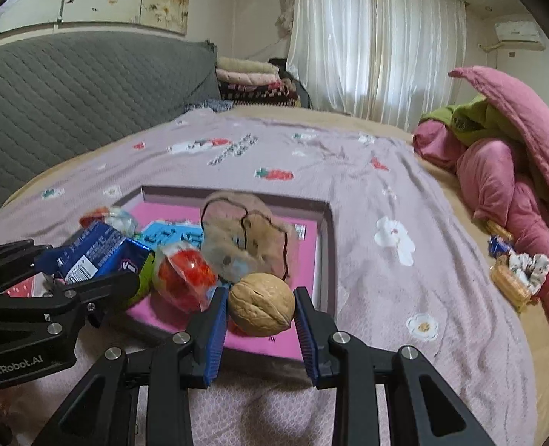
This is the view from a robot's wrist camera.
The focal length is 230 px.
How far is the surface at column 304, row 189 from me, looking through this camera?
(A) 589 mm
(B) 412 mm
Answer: (B)
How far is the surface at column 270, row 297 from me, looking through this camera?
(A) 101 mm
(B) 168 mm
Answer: (A)
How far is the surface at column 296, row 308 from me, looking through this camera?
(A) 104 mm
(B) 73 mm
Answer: (A)
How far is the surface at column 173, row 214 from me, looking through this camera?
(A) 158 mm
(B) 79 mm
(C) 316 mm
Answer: (C)
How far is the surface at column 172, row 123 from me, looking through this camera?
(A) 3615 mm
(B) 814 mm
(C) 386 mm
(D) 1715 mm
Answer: (B)
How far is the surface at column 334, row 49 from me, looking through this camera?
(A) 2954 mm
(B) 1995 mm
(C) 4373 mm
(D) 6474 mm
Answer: (B)
